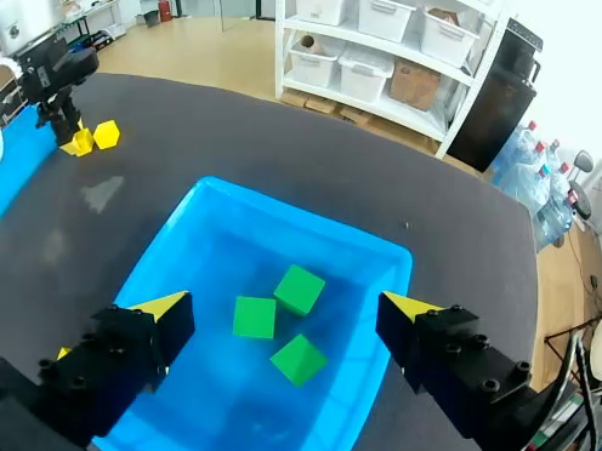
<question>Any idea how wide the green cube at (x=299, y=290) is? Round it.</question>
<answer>Around 3cm</answer>
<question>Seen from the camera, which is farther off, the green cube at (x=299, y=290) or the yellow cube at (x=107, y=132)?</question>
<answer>The yellow cube</answer>
